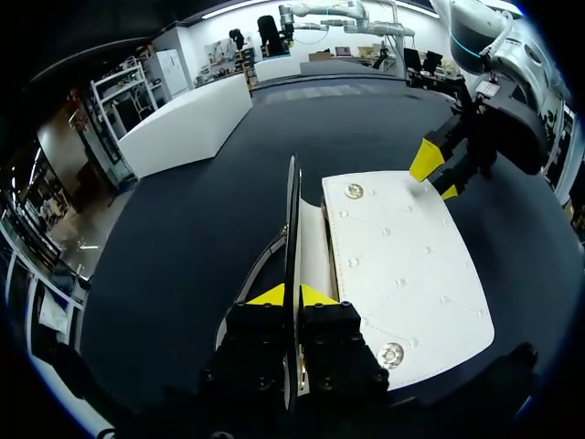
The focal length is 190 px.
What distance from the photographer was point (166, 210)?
1.056 feet

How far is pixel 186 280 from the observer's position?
21.7cm

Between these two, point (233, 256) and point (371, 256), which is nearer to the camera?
point (371, 256)

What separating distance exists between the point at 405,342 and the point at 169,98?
4.627 meters

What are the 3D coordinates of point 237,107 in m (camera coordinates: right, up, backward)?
(-0.172, 0.347, -0.519)

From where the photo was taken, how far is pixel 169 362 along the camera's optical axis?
143 millimetres

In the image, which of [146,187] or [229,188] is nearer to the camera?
[229,188]

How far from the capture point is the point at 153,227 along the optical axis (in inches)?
11.77

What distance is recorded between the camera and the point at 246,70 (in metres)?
3.391

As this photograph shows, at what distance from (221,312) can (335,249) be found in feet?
0.462

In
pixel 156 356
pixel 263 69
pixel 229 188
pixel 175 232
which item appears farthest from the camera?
pixel 263 69

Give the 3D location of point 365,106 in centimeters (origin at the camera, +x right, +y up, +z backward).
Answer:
(23.2, 35.5, -51.2)

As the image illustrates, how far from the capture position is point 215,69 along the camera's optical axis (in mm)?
3500

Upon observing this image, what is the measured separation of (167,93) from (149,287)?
4.445 metres

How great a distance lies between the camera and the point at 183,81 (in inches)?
124.71

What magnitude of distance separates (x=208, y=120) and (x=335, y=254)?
16.05 inches

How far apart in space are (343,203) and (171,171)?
0.457 m

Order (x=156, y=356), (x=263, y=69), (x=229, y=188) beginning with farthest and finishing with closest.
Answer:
(x=263, y=69) > (x=229, y=188) > (x=156, y=356)

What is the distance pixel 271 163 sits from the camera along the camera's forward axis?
354 mm

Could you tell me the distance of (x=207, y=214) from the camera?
29.1 cm

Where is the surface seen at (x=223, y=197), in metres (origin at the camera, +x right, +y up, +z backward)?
(-0.116, 0.036, -0.312)

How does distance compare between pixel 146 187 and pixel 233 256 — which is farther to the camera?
pixel 146 187

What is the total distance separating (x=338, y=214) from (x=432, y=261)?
10.0 centimetres
